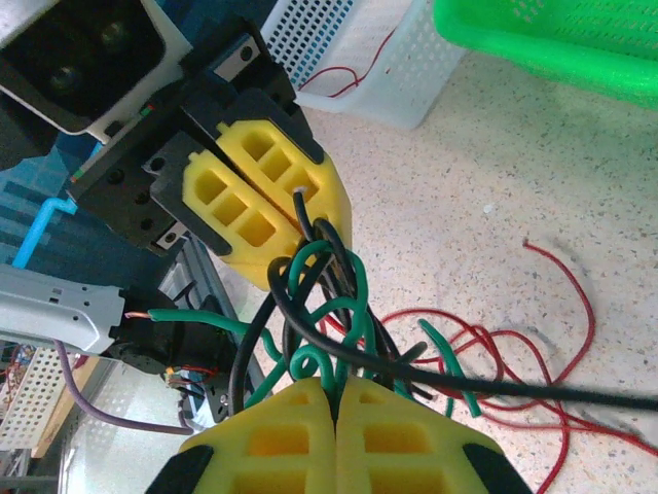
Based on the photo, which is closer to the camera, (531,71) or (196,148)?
(196,148)

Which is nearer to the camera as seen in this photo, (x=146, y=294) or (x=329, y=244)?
(x=329, y=244)

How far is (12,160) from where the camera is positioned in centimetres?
21.5

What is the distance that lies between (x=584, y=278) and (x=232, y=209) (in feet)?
0.768

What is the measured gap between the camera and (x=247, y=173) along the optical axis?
142 mm

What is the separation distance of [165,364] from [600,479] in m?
0.424

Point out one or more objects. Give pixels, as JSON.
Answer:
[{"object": "green cable", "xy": [362, 291]}, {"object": "knot", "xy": [329, 298]}]

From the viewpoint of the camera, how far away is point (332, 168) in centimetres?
14.5

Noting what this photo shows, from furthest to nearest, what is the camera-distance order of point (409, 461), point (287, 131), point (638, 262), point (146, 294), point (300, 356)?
point (146, 294) > point (638, 262) > point (287, 131) > point (300, 356) > point (409, 461)

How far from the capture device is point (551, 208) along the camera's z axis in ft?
0.961

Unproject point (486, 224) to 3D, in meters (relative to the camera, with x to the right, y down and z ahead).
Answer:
(0.127, -0.021, 0.327)

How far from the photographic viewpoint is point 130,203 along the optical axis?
0.158 meters

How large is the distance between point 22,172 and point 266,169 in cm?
67.1

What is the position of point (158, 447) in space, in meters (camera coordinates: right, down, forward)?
(-0.249, 0.285, 0.580)

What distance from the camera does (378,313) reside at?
0.374m

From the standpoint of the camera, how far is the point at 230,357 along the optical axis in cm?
51.6

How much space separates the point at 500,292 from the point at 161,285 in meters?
0.689

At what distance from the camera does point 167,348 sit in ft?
1.530
